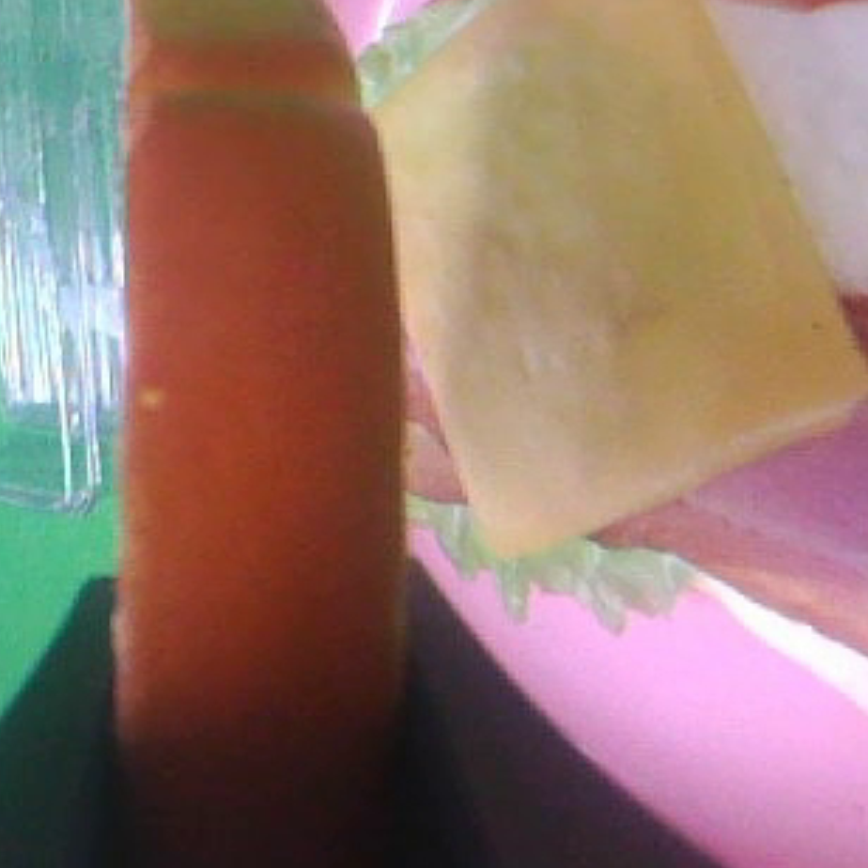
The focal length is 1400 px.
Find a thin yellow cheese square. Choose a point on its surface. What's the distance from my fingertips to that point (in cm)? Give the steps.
Where the fingertips would meet: pixel (229, 669), depth ≈ 12.0 cm
Thin yellow cheese square: pixel (624, 314), depth ≈ 23.2 cm
Ahead = object depth - fingertip depth = 23.2 - 12.0 = 11.2 cm
Right of the fingertips ≈ 6.5 cm
Down from the fingertips ≈ -3.0 cm
Total distance = √(ahead² + right² + down²) = √(11.2² + 6.5² + (-3.0)²) = 13.3 cm
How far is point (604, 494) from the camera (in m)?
0.24
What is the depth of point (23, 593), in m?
0.48
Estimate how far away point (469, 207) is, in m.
0.26
